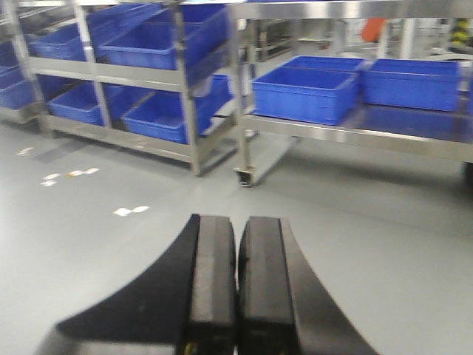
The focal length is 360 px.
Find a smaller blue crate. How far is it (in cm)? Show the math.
Pixel: (306, 95)
Endpoints: (254, 92), (356, 99)
Size in pixels = √((356 − 254)² + (99 − 92)²) = 102 px
Physical size ≈ 47.8 cm
Distance = focal length × physical size / size in pixels = 360 × 47.8 / 102 = 168.7 cm
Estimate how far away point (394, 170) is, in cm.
198.2
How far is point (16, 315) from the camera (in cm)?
120.5
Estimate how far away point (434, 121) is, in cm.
150.8
